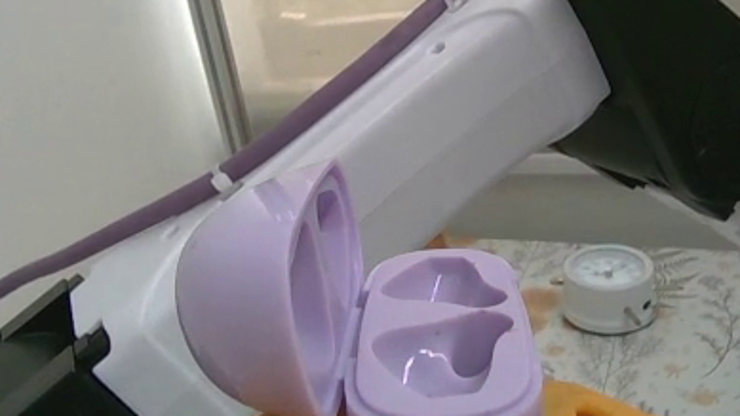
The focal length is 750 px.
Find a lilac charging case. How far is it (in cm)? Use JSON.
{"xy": [425, 346], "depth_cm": 8.5}
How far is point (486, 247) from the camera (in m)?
0.85
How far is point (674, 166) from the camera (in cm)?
26.2
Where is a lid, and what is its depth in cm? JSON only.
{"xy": [272, 263], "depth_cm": 7.2}
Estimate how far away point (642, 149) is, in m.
0.27
